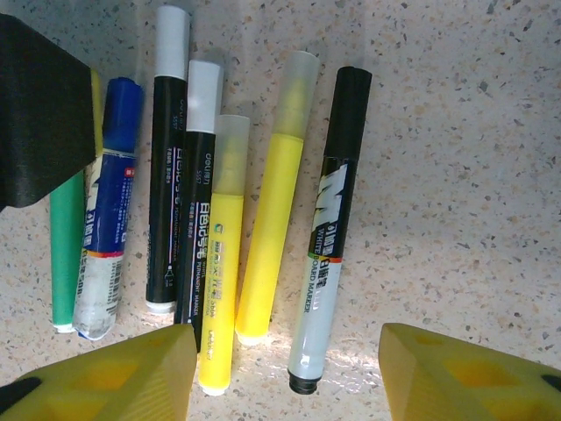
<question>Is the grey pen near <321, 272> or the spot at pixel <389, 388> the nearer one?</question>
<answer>spot at pixel <389, 388></answer>
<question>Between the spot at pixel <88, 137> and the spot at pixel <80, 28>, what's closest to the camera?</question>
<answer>spot at pixel <88, 137></answer>
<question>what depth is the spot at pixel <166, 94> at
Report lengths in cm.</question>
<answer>15.6</answer>
